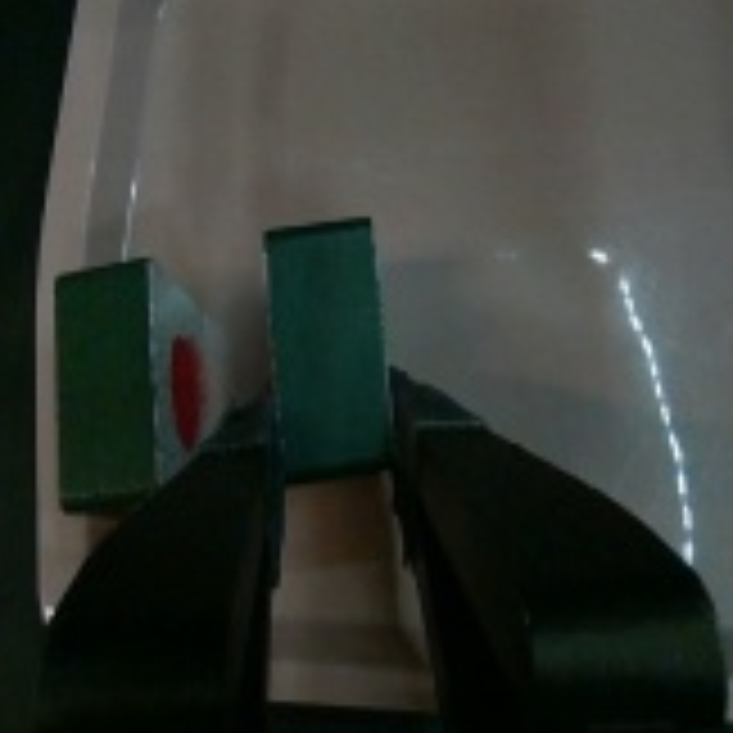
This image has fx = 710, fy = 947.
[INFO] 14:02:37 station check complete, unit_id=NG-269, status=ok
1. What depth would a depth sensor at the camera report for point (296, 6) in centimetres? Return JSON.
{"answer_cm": 19.5}
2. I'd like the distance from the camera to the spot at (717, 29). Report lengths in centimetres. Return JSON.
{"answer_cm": 19.1}
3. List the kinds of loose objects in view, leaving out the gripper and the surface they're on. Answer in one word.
Blocks
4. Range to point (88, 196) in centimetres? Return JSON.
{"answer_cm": 17.4}
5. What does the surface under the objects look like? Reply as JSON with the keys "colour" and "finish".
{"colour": "pale pinkish beige", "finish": "shiny"}
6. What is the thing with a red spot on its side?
It is a block with a green face and a pale side.
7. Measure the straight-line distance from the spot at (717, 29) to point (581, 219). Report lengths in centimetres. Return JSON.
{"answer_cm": 5.5}
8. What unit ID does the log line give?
The unit ID in the log line is NG-269.
